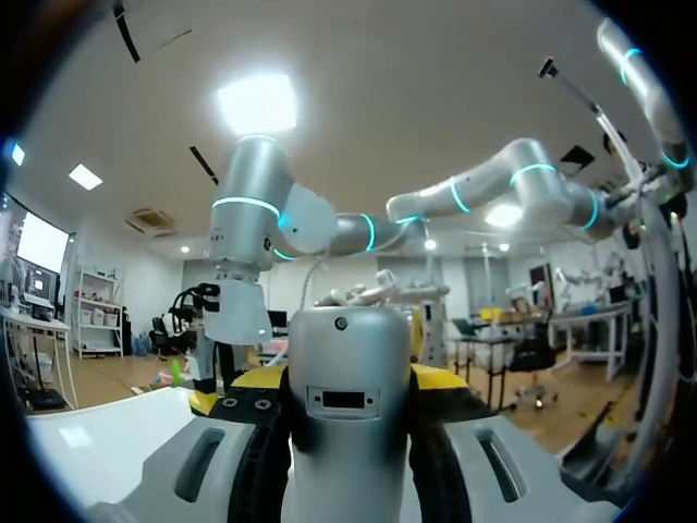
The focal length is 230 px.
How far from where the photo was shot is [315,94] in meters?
1.48

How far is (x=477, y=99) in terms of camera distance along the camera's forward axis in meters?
1.41

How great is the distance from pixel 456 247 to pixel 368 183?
9.311 ft

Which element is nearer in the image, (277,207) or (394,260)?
(277,207)

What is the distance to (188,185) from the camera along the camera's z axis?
233.7cm

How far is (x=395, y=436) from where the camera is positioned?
0.228 feet

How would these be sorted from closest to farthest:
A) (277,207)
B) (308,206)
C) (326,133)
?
(277,207), (308,206), (326,133)

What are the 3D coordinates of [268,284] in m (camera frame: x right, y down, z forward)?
(-1.811, 0.334, 4.659)

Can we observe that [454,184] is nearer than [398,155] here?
Yes

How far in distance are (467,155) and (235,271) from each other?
2738 mm

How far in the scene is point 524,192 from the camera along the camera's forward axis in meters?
0.36

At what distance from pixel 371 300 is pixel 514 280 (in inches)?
174.21

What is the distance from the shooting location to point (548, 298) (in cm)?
341.6

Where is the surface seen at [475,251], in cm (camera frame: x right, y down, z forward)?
(273.8, -40.7, 470.0)

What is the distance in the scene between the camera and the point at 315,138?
2009mm

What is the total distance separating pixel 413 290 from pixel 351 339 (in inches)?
73.44

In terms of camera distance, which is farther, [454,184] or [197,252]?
[197,252]

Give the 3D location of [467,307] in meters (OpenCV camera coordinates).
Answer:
(2.605, 0.885, 4.794)

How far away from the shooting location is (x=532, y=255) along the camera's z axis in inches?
168.95

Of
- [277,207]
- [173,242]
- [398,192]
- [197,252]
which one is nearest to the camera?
[277,207]

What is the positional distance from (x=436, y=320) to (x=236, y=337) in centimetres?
201.4

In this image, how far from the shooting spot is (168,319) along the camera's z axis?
3783 millimetres

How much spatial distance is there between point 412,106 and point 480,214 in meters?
2.50
